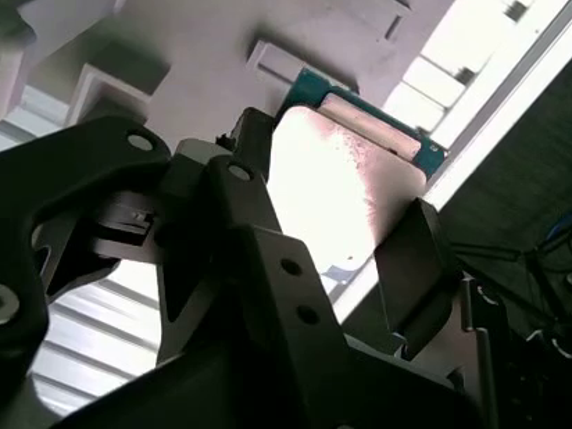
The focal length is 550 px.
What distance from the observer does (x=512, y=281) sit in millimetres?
1316

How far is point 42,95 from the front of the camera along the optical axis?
30.6cm

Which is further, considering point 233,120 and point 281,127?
point 233,120

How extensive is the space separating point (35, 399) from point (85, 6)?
0.631 ft

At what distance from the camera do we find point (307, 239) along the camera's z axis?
0.162 m

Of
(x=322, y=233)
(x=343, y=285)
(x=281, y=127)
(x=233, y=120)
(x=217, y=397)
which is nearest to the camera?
(x=217, y=397)

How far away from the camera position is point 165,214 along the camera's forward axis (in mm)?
113

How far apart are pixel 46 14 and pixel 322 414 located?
170 millimetres

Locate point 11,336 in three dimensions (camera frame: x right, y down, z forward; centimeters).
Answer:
(-3.2, 1.4, 6.4)

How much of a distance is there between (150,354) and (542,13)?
342 millimetres

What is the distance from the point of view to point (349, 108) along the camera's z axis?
0.455 ft

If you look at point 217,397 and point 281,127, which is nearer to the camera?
point 217,397

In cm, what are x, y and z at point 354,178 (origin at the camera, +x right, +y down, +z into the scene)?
(1.9, -1.0, 15.0)

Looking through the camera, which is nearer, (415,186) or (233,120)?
(415,186)

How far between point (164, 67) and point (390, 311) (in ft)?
0.651

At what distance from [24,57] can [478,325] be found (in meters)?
0.137

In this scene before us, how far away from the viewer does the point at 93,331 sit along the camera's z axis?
0.405m

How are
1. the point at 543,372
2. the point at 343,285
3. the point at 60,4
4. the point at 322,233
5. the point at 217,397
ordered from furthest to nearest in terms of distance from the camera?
the point at 343,285, the point at 60,4, the point at 322,233, the point at 543,372, the point at 217,397

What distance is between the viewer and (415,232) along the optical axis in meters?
0.151

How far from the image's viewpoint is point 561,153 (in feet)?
3.961

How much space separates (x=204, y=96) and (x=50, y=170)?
21.3 centimetres

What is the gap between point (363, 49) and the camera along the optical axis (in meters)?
0.278

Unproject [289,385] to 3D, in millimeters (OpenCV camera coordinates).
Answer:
(0, 22, 69)
